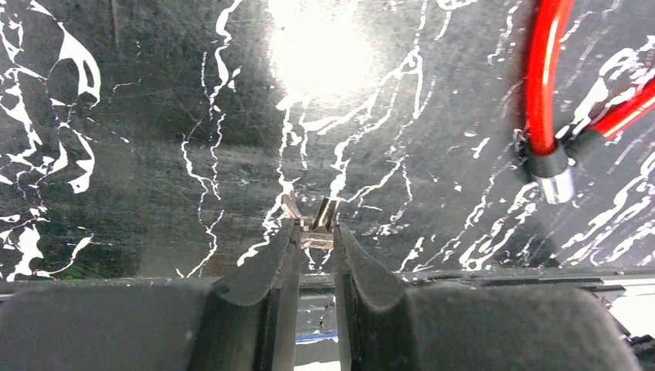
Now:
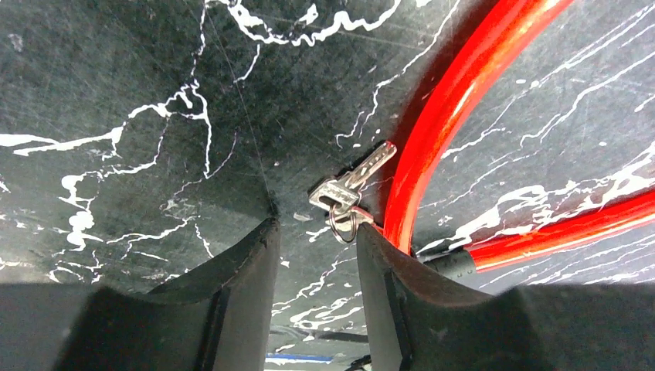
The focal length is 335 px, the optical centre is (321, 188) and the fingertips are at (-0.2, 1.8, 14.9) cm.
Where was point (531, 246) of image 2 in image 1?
[641, 104]
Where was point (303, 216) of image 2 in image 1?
[470, 133]
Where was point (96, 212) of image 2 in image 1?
[348, 172]
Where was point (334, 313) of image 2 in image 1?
[494, 242]
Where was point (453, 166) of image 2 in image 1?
[563, 54]
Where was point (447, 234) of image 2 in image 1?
[570, 119]
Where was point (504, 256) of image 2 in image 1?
[623, 119]
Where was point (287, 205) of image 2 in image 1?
[461, 126]
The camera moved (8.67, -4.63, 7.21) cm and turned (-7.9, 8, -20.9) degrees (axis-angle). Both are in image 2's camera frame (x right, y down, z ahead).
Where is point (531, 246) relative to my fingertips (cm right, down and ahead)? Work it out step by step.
Match in image 1: (641, 104)
Lens distortion: small
With the camera's turn undone = (641, 104) rotated by (7.9, -8, 20.9) degrees = (582, 169)
Parallax in y = 169 - 246 = -77 px
Pixels from centre = 169 - 188 = -19 px
Depth = (focal length · move down - pixels from centre · move ahead) / parallax = (335 · (-4.63) - (-19) · 7.21) / (-77) = (-1551.05 - (-136.99)) / (-77) = -1414.06 / (-77) = 18.4 cm
Right of the camera = (x - centre x) · depth / focal length = (531 - 321) · 18.4 / 335 = 11.5 cm
Down from the camera = (y - centre y) · depth / focal length = (246 - 188) · 18.4 / 335 = 3.2 cm
From the fingertips = (right, down, depth) - fingertips = (11.5, 3.2, 18.4) - (-0.2, 1.8, 14.9) = (11.7, 1.4, 3.5) cm
Between the fingers? no
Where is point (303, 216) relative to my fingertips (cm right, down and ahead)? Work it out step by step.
Match in image 1: (470, 133)
Lens distortion: small
With the camera's turn undone = (470, 133) rotated by (7.9, -8, 20.9) degrees = (438, 137)
Parallax in x = 438 - 303 = 135 px
Pixels from centre = 438 - 321 = 117 px
Depth = (focal length · move right - pixels from centre · move ahead) / parallax = (335 · 8.67 - 117 · 7.21) / 135 = (2904.45 - 843.57) / 135 = 2060.88 / 135 = 15.3 cm
Right of the camera = (x - centre x) · depth / focal length = (303 - 321) · 15.3 / 335 = -0.8 cm
Down from the camera = (y - centre y) · depth / focal length = (216 - 188) · 15.3 / 335 = 1.3 cm
From the fingertips = (right, down, depth) - fingertips = (-0.8, 1.3, 15.3) - (-0.2, 1.8, 14.9) = (-0.6, -0.5, 0.4) cm
Between the fingers? maybe
